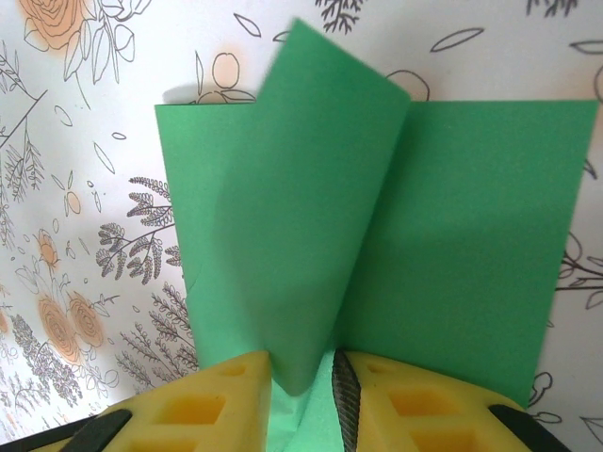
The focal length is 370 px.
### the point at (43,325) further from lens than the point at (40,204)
yep

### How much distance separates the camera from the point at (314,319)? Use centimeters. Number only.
8.6

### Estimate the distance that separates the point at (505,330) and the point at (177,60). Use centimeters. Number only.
9.4

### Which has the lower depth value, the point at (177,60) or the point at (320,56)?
point at (320,56)

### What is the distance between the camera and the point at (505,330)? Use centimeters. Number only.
6.7

